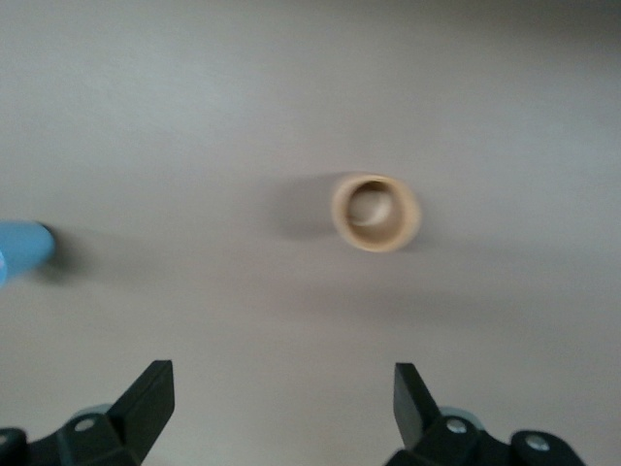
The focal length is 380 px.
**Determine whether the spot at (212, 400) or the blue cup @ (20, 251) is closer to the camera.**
blue cup @ (20, 251)

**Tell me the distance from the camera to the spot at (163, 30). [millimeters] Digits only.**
464

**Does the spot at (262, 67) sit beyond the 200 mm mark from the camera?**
yes

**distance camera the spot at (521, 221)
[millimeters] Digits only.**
509

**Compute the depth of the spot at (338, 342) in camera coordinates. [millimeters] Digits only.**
546

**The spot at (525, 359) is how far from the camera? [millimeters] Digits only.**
550

